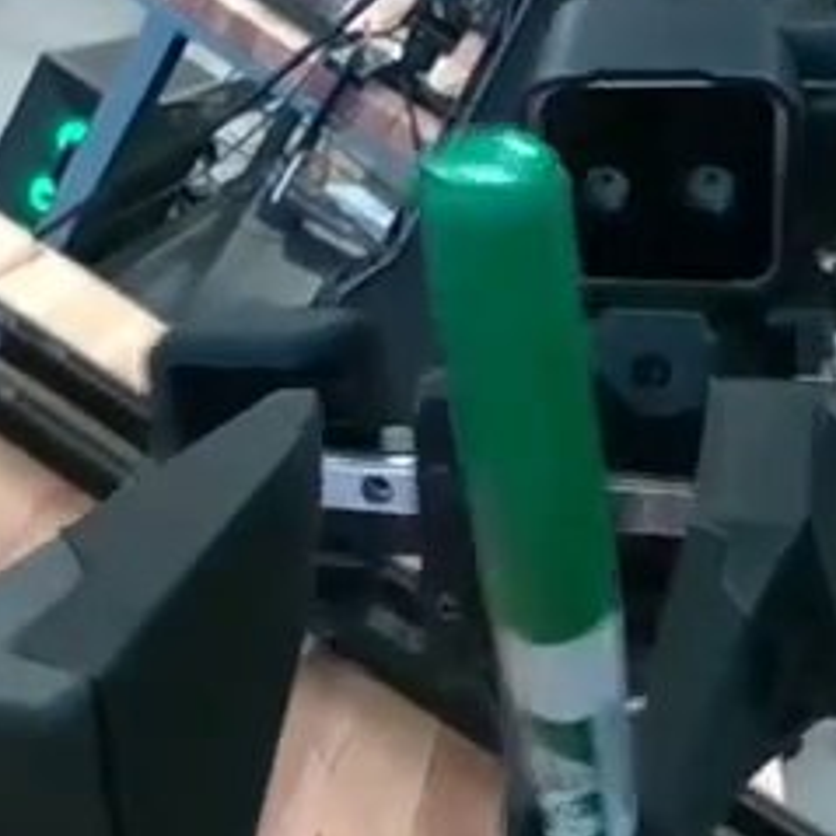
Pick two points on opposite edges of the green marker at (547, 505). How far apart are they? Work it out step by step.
Physical span ≈ 1.3 cm
Endpoints: (474, 515), (602, 498)
Span in the image = √((602 − 474)² + (515 − 498)²) = 129 px
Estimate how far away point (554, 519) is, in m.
0.109
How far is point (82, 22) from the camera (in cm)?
370.3
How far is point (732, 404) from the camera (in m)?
0.183
